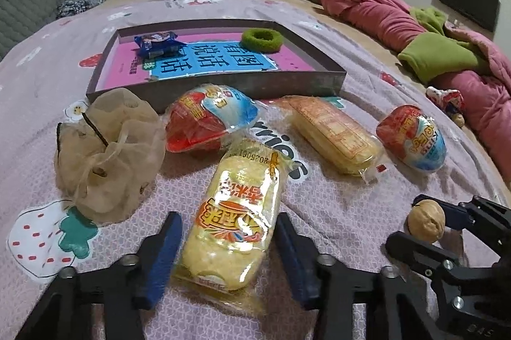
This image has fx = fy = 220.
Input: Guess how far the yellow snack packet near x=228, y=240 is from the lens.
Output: Roughly 9.8 cm.
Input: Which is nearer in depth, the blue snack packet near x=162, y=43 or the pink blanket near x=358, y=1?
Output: The blue snack packet.
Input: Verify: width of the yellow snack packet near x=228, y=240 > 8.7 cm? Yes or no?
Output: No.
